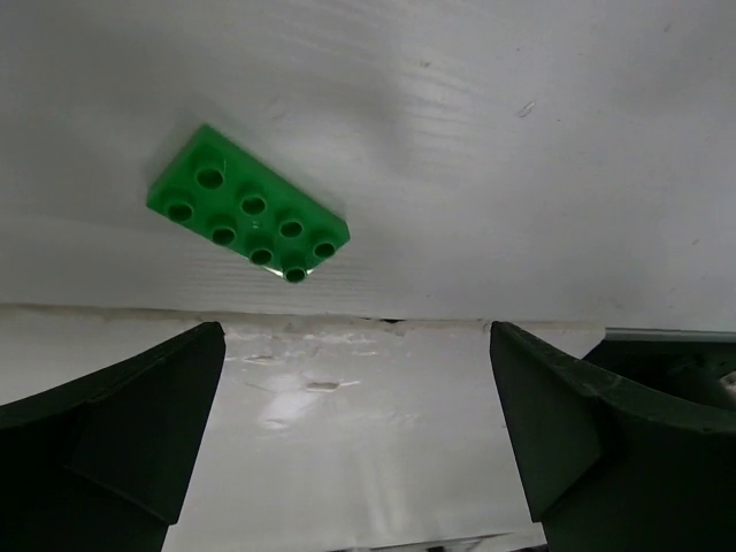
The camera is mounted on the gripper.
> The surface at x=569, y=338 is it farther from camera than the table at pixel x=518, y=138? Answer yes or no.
Yes.
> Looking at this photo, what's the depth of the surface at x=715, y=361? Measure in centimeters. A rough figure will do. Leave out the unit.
35
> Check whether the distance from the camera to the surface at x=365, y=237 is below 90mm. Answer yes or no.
No.
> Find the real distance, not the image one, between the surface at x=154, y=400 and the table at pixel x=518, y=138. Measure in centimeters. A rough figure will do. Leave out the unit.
14
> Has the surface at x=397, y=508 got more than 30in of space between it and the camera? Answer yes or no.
No.
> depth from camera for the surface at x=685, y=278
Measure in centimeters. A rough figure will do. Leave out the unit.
26
